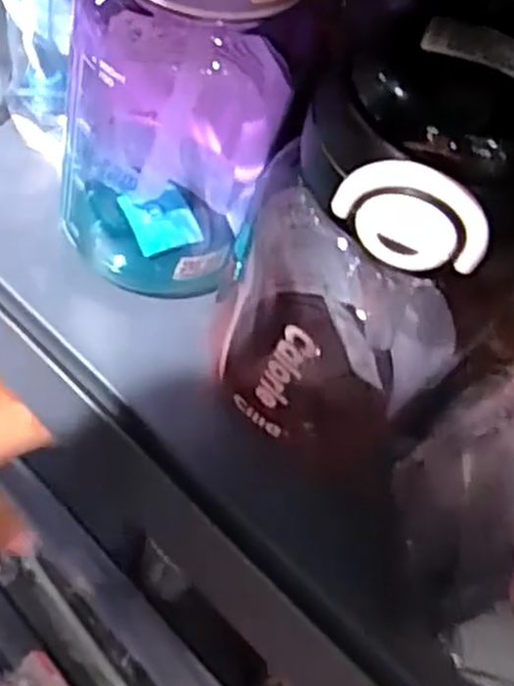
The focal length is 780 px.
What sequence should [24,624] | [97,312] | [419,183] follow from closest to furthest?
[419,183] < [97,312] < [24,624]

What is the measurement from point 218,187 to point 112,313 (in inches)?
2.99

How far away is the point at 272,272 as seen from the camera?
1.148 feet

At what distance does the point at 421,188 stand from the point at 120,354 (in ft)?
0.59

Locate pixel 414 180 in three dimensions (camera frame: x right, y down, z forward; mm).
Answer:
(40, -42, 203)

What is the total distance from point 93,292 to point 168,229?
0.152 feet

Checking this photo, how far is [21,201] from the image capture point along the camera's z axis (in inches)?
14.62

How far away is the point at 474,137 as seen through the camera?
0.21 metres

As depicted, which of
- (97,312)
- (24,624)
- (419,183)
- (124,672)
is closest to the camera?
(419,183)

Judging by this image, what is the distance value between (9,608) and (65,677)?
78mm

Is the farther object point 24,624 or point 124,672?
point 24,624

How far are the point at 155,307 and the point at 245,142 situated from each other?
8.5 cm

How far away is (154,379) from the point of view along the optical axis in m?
0.34

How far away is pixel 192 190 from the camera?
0.39 m

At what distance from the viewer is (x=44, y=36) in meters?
0.33

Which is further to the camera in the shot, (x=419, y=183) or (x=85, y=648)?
(x=85, y=648)

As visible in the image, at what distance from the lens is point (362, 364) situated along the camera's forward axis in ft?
1.14

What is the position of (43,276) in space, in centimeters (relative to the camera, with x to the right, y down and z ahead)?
(-9.7, -3.0, 35.3)

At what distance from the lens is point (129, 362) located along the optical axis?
34.5 cm

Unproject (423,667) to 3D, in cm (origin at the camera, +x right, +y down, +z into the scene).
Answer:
(5.2, 10.3, 30.9)

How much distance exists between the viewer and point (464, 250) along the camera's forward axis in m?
0.21

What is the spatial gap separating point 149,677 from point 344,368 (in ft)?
1.32
